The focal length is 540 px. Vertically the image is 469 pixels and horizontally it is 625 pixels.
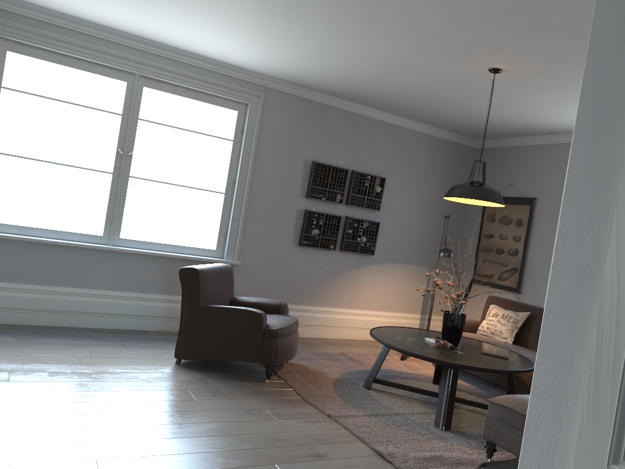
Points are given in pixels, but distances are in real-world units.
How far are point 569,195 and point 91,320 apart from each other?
4.66m

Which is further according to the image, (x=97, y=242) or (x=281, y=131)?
(x=281, y=131)

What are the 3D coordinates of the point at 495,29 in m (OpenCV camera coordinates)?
(1.21, -1.33, 3.57)

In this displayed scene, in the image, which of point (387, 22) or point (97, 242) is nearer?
point (387, 22)

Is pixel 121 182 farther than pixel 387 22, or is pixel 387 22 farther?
pixel 121 182

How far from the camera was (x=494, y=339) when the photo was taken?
214 inches

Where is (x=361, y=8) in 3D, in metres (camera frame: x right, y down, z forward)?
(0.32, -1.47, 3.57)

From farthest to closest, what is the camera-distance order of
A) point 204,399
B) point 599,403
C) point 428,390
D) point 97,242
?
point 97,242 → point 428,390 → point 204,399 → point 599,403

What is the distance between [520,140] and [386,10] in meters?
3.71

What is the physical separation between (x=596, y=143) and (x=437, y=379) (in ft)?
13.1

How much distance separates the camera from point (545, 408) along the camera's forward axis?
1360 mm

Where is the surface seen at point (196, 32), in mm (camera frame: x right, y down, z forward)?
(-988, -1690, 4601)

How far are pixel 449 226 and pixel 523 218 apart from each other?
1013mm

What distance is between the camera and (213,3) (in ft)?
12.8

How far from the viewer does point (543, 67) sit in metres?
4.12

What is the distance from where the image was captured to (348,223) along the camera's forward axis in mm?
6326

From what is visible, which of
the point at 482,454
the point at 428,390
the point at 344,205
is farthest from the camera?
the point at 344,205

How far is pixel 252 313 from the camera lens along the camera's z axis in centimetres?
419

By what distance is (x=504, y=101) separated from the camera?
17.0ft

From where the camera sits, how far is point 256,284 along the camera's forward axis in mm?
5877

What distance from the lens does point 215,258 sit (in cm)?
561

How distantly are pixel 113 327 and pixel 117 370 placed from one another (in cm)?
129

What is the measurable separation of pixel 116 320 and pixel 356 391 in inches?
94.4
